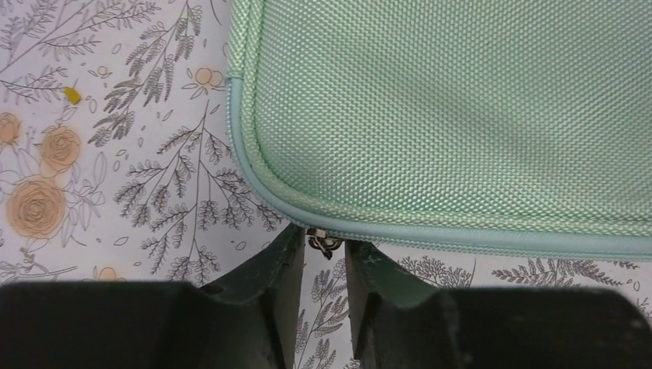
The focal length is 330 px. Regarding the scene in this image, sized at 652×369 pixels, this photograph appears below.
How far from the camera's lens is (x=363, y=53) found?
0.10 metres

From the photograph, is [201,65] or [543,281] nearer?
[543,281]

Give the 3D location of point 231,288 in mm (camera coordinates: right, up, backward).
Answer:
(-22, -24, -75)

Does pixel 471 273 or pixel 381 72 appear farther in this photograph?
pixel 471 273

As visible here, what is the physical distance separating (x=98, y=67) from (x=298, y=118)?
187mm

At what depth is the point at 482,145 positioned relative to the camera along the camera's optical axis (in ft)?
0.31

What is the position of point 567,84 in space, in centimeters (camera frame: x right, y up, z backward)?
(7.0, 2.9, -9.6)

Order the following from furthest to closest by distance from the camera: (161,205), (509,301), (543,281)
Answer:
(161,205) > (543,281) > (509,301)

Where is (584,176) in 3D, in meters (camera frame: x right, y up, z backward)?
(0.074, 0.002, -0.094)

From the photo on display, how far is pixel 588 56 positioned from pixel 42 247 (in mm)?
292

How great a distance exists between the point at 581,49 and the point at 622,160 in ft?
0.11

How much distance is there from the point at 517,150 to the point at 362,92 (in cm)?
4.7

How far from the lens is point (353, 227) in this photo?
9.7 cm

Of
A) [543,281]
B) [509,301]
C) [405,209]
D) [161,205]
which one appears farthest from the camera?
[161,205]

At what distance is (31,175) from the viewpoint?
213 mm

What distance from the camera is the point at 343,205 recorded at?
98 millimetres

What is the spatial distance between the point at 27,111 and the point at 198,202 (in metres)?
0.13

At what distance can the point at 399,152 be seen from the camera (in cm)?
9.6

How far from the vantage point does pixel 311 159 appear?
0.10 meters

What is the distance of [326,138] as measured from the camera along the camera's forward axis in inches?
3.85

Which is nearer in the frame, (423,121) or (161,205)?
(423,121)

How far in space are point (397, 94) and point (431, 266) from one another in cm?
12.4

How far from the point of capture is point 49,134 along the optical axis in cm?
21.4
